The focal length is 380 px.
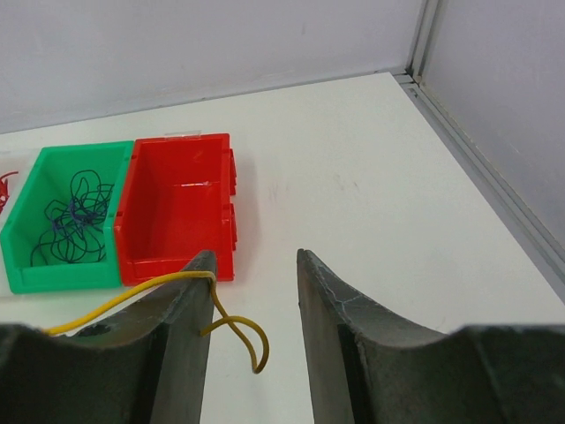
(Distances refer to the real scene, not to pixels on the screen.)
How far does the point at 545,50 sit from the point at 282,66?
1.251 feet

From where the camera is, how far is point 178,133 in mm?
472

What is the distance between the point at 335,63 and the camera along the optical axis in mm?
700

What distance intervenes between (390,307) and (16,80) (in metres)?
0.648

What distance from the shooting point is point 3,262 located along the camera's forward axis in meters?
0.380

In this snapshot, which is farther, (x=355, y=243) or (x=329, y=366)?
(x=355, y=243)

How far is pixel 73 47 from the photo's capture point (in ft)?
1.865

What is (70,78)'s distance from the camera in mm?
601

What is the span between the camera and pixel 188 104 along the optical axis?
64.8 centimetres

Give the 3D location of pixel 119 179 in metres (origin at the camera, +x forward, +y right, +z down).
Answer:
(0.426, -0.187, -0.037)

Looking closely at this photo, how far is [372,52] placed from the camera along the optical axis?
702 mm

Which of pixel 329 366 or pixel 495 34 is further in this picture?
pixel 495 34

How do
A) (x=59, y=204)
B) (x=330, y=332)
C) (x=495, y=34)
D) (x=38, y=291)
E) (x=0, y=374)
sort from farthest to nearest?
(x=495, y=34), (x=59, y=204), (x=38, y=291), (x=330, y=332), (x=0, y=374)

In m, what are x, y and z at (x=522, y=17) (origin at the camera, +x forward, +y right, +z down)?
(0.493, 0.298, -0.243)

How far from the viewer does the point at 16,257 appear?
386 millimetres

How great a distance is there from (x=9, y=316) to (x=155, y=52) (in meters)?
0.438

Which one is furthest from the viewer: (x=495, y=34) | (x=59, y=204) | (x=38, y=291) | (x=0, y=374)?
(x=495, y=34)

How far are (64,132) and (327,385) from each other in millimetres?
671

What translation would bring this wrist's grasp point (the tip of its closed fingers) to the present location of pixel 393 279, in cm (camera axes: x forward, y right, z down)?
(27.9, 13.3, 5.7)

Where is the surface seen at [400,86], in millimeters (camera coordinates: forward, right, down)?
(694, 209, -225)

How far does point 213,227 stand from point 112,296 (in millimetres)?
141

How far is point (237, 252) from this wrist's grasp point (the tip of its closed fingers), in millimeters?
310

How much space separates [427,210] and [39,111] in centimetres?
64.0

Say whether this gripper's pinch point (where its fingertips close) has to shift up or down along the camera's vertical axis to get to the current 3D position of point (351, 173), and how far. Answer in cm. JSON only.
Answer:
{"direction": "up", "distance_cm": 7.0}

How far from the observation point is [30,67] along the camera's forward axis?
574mm

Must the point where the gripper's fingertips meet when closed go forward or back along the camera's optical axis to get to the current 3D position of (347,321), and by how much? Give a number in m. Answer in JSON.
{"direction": "back", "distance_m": 0.070}

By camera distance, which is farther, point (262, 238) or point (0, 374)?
point (262, 238)
